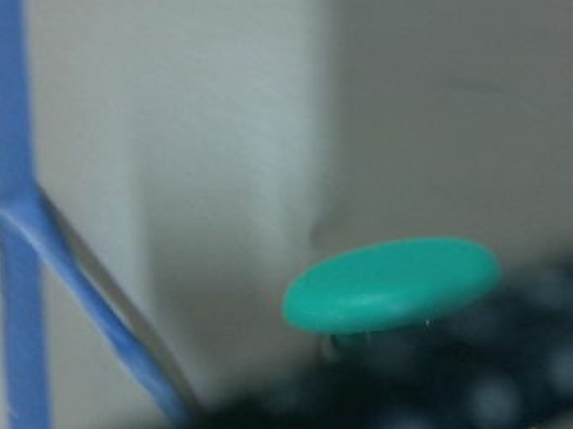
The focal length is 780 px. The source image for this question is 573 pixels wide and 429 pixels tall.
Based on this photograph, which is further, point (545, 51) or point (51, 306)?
point (51, 306)

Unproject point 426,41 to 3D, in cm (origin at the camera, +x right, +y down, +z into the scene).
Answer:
(2.9, -3.6, 16.2)

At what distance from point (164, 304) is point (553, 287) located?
86 mm

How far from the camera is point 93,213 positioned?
0.580 feet

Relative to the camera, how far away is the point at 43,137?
175mm

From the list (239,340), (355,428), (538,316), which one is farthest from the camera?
(239,340)

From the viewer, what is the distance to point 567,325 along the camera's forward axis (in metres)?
0.16

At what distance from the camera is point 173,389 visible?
0.18m

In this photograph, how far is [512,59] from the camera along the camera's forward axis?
0.528 ft

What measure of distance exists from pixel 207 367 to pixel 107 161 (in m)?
0.05

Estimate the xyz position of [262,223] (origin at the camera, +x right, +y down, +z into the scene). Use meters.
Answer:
(-0.005, 0.002, 0.172)

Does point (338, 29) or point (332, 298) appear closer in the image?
point (332, 298)

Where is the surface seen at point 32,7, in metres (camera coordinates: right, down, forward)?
(-0.052, -0.043, 0.170)

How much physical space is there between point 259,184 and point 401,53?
0.04 meters

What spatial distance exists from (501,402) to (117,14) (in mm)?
110

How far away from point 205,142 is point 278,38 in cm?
2.7

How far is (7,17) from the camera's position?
0.17 metres

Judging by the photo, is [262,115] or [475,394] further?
[262,115]

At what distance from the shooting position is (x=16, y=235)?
0.588ft

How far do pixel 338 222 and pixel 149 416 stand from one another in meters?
0.06

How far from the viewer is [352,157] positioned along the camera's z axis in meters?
0.17

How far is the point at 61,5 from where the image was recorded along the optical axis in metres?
0.17

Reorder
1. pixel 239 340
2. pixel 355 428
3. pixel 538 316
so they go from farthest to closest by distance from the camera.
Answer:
pixel 239 340, pixel 538 316, pixel 355 428
